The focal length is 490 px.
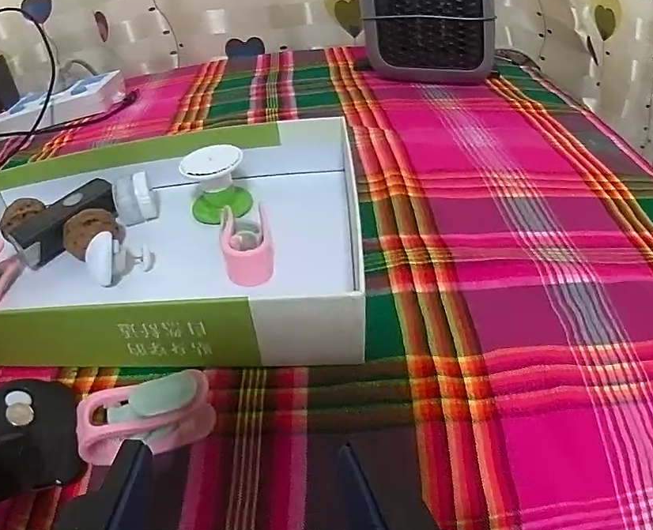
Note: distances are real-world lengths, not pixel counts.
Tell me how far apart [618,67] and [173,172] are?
1.962ft

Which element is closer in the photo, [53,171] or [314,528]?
[314,528]

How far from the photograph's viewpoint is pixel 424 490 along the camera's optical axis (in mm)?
135

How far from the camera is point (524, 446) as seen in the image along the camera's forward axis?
144 mm

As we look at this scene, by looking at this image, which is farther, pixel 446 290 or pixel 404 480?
pixel 446 290

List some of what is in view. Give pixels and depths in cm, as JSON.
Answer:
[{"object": "plaid tabletop", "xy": [561, 355], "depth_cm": 17.2}]

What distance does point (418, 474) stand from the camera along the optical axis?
0.140m

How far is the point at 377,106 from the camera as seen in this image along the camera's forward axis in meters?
0.374

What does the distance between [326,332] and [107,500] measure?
0.097 m

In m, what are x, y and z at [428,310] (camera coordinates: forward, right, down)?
(0.195, 0.042, 0.017)

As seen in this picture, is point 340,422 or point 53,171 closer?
point 340,422

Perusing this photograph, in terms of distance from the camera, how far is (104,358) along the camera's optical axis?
174 mm

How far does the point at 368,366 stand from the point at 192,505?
0.079m

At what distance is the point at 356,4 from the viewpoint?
53.5 centimetres

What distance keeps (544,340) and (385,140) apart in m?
0.183

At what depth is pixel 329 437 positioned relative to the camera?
5.98 inches

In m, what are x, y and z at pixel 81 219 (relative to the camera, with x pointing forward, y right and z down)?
(0.227, -0.124, -0.027)

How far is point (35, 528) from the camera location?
124 millimetres
